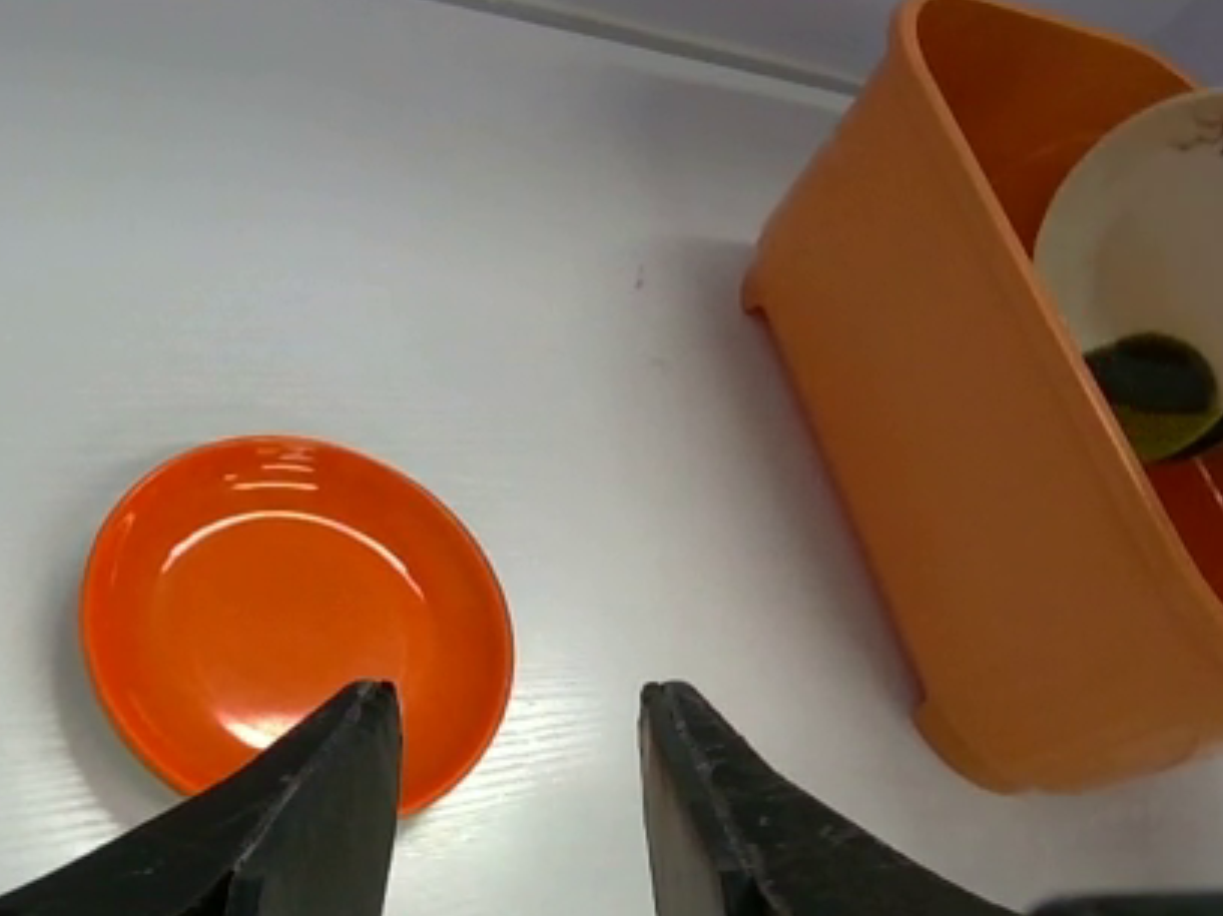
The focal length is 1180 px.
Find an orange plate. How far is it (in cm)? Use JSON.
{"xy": [268, 572], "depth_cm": 42.4}
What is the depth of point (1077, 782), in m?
0.521
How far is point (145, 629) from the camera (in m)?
0.389
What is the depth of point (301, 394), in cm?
47.9
